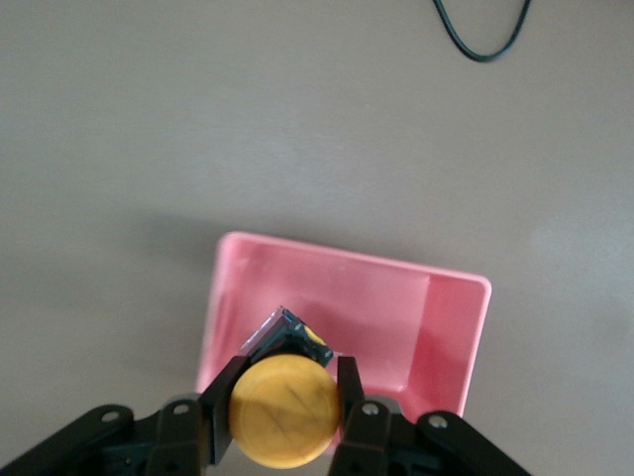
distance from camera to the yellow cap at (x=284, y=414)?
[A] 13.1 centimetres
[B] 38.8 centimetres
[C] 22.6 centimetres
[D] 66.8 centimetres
A
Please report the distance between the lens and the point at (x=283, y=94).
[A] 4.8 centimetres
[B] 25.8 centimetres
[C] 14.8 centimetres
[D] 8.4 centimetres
B
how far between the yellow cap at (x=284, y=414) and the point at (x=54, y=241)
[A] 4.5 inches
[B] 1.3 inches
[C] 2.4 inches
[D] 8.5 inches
D
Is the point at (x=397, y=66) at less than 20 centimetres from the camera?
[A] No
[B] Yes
A
